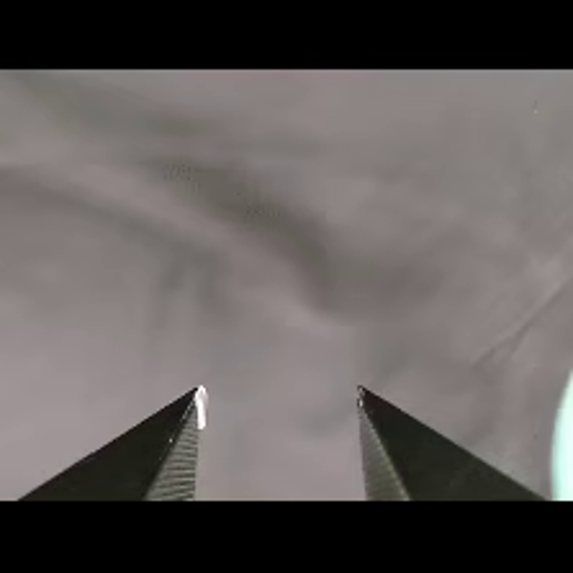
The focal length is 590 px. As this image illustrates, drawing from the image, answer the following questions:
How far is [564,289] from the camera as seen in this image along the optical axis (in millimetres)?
247

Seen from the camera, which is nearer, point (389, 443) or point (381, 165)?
point (389, 443)

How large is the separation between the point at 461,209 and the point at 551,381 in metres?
0.086

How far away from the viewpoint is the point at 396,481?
13.5 centimetres

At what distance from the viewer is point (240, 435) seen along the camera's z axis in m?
0.274

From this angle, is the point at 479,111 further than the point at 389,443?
Yes

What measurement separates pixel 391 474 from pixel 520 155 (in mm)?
148

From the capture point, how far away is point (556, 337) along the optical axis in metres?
0.253

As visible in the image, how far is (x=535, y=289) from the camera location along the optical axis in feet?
0.815

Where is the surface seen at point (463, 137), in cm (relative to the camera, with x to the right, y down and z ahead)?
(6.7, -5.6, 23.2)

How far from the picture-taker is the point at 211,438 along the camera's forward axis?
276mm

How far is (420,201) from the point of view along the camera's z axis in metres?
0.238

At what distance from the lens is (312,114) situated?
0.230 m

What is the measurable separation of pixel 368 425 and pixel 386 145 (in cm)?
11.7

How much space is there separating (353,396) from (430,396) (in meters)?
0.034

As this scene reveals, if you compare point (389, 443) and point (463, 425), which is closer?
point (389, 443)

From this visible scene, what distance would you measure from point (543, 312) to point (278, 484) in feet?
0.466

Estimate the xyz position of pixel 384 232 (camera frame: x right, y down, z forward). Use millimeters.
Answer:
(39, -22, 241)

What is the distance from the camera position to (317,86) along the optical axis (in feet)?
0.752

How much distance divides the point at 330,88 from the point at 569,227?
0.352ft

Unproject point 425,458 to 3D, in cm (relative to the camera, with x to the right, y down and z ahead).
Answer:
(2.8, 3.5, 12.2)
